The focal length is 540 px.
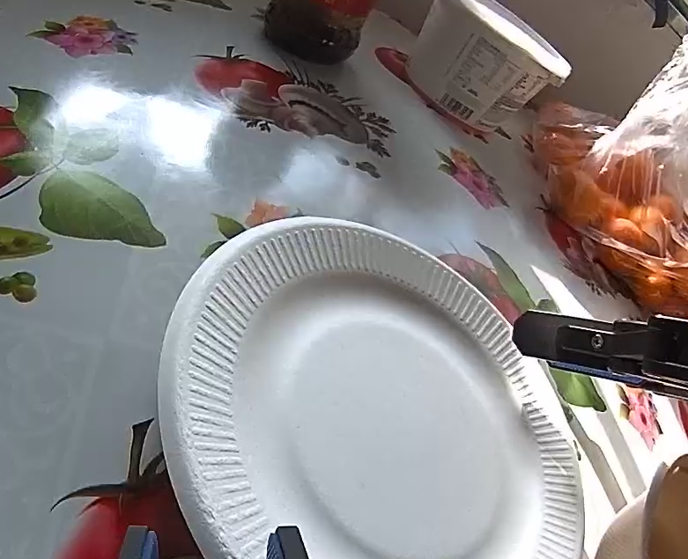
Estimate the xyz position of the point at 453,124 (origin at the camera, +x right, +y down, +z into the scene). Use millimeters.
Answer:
(87, -119, 398)

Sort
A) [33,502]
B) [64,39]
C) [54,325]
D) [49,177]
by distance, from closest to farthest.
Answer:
[33,502] → [54,325] → [49,177] → [64,39]

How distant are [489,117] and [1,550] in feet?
1.336

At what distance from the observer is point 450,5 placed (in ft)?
1.153

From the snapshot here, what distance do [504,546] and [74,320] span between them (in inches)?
6.63

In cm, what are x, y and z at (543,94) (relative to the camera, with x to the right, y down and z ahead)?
(24.9, -23.1, 60.4)

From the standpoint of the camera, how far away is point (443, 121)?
1.282ft

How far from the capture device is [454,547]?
0.545 feet

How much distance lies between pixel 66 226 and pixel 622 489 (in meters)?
0.288

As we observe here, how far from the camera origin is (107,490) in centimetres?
12.7

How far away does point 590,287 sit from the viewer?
354 millimetres

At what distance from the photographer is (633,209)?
1.255 feet

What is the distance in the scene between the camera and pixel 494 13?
36.3 centimetres

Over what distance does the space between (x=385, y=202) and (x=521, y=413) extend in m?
0.121

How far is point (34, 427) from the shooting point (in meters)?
0.127

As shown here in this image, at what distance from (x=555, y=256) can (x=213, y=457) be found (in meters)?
0.287

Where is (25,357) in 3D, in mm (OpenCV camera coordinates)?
(-93, 20, 138)

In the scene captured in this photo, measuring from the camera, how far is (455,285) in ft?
0.786

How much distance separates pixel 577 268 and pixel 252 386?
0.920ft

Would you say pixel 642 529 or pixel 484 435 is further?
pixel 484 435

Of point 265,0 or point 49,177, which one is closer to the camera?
point 49,177

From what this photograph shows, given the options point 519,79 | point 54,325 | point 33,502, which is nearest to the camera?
point 33,502

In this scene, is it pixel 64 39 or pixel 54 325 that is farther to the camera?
pixel 64 39
